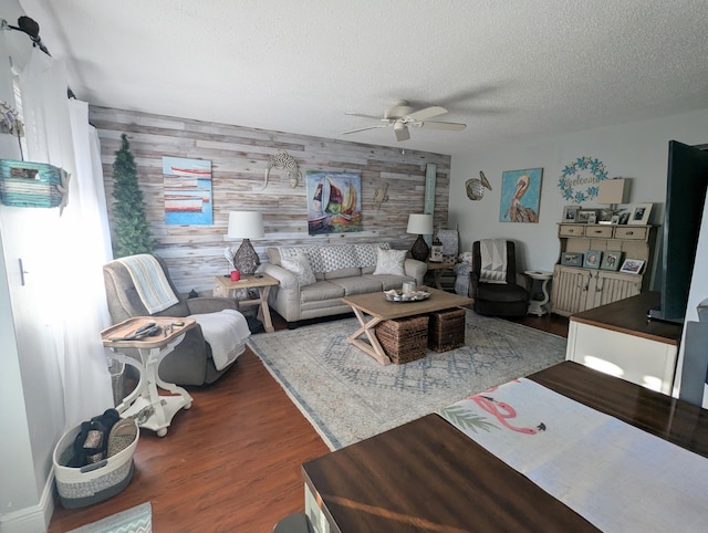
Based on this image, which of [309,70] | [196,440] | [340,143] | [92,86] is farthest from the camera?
[340,143]

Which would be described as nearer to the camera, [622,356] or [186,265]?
[622,356]

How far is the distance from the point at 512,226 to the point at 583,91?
2.43 m

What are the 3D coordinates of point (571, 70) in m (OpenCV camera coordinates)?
(1.53, -1.38, 2.35)

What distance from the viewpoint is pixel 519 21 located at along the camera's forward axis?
1.80 m

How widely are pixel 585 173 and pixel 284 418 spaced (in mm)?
4354

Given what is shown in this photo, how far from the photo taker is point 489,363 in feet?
9.88

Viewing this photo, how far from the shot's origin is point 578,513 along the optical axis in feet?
1.92

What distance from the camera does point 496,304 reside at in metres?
4.20

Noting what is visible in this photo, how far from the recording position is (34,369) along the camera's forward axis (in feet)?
4.98

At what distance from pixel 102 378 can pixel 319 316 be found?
2.39 meters

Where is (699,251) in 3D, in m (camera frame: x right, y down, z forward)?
(1.06, -0.05, 1.03)

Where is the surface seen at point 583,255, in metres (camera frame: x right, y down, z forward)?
(2.81, -0.13, 4.10)

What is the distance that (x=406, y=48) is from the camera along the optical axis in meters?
2.09

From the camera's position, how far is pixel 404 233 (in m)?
5.68

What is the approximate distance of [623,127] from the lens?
3.74m

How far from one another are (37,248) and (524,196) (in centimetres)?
511

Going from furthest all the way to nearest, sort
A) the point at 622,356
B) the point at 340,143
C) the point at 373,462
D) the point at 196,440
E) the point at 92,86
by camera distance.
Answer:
the point at 340,143 > the point at 92,86 > the point at 196,440 > the point at 622,356 > the point at 373,462

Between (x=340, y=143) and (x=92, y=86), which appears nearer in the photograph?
(x=92, y=86)

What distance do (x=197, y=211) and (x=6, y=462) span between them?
3.01m

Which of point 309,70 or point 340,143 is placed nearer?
point 309,70

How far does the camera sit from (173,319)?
7.45 ft

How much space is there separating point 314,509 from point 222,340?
2.16 m
